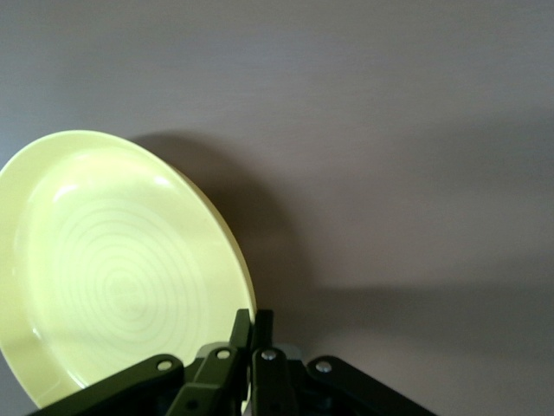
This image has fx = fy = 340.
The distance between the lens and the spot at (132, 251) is 18.7 centimeters.
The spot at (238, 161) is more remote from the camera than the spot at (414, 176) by 2.4 centimeters.
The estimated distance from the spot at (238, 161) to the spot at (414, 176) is 8.5 centimeters.
